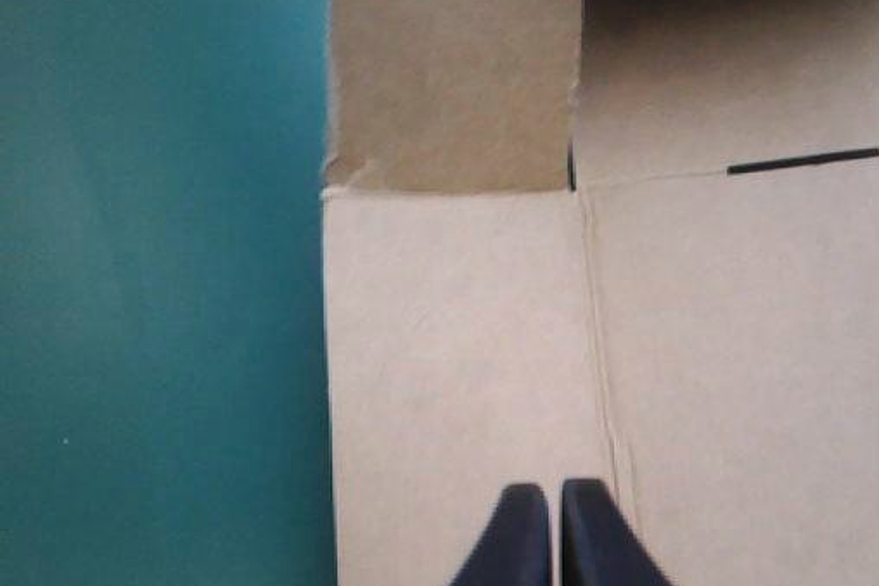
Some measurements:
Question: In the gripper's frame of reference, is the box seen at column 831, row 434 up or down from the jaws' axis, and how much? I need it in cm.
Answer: down 9.0 cm

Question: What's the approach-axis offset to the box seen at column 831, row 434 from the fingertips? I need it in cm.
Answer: 19.8 cm

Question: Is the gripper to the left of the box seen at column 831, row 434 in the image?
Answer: yes

